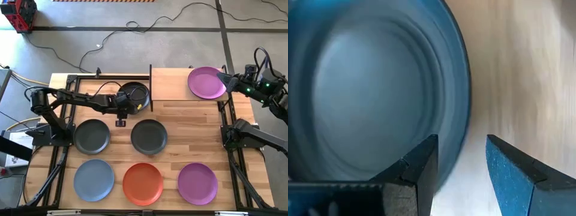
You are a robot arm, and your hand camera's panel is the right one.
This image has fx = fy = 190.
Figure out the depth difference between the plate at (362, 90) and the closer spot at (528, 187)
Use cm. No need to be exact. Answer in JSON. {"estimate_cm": 12}
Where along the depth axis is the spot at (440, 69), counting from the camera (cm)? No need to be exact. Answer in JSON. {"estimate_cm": 14}
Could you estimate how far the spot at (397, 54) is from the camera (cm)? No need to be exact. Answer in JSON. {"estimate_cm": 16}
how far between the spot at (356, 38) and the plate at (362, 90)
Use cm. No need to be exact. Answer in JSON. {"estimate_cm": 5}
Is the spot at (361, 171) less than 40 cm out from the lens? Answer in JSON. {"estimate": true}
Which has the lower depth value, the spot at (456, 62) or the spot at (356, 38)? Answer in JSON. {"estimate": "spot at (456, 62)"}
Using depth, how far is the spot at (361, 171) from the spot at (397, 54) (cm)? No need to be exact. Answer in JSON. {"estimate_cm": 11}
